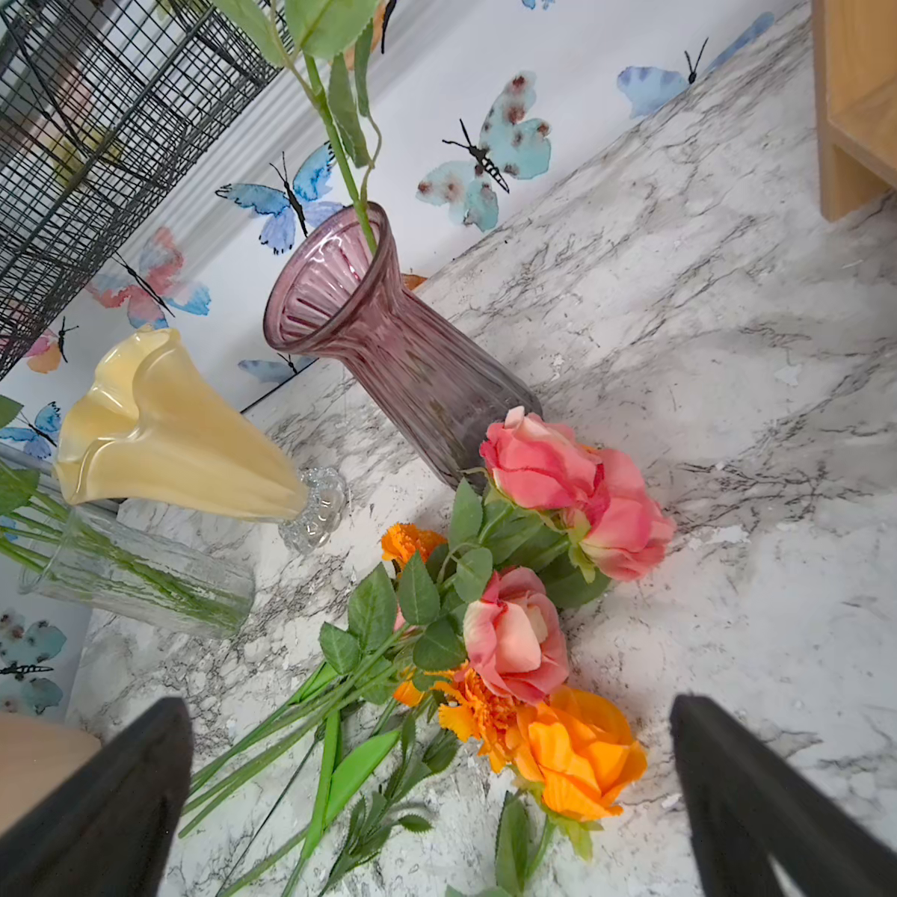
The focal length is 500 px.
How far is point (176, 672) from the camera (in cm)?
56.8
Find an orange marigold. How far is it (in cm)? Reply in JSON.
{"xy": [482, 714], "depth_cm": 29.1}
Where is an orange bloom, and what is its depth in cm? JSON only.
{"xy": [576, 749], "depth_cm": 25.8}
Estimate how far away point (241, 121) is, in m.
0.494
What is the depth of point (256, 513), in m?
0.469
